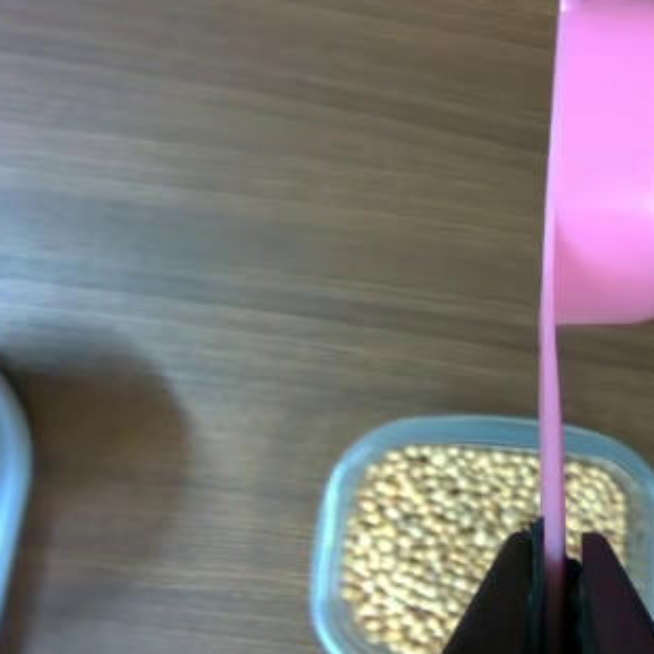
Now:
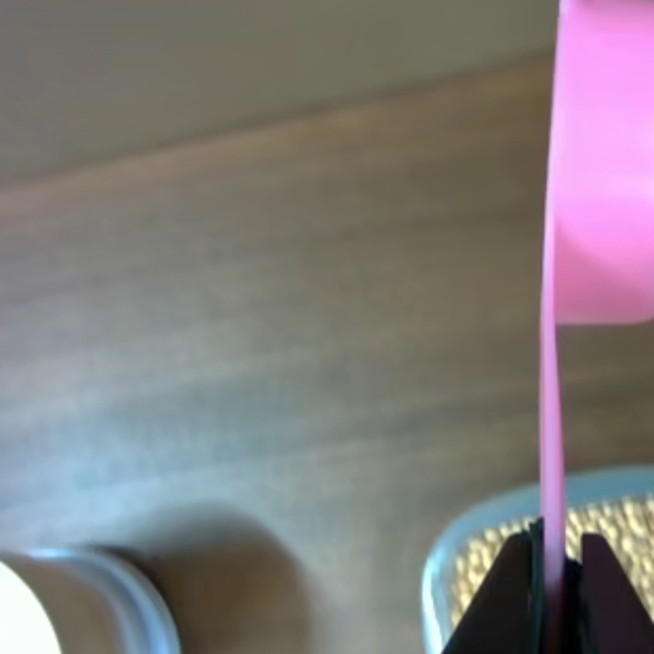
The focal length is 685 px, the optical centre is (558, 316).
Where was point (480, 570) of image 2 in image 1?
[391, 483]
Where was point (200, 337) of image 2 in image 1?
[141, 149]
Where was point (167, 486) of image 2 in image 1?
[59, 297]
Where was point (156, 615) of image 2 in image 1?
[12, 427]
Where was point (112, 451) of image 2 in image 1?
[3, 239]
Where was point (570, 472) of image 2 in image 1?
[497, 409]
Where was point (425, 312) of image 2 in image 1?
[397, 205]
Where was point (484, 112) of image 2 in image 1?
[518, 22]
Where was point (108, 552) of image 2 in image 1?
out of view
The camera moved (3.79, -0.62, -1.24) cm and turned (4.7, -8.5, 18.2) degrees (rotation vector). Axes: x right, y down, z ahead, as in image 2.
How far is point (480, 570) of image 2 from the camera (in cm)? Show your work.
In image 1: (391, 483)
Lens distortion: small
Corrected for the turn = (391, 483) rotated by (-4.7, 8.5, -18.2) degrees = (560, 568)
Parallax in x = 560 − 480 = 80 px
Pixels from centre = 560 − 558 = 2 px
Depth = (focal length × move right − pixels from centre × move ahead) / parallax = (685 × 3.79 − 2 × (-1.24)) / 80 = (2596.15 − (-2.48)) / 80 = 2598.63 / 80 = 32.5 cm
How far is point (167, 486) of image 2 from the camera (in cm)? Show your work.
In image 1: (59, 297)
Lens distortion: too large to triangulate
Depth ≈ 42.1 cm
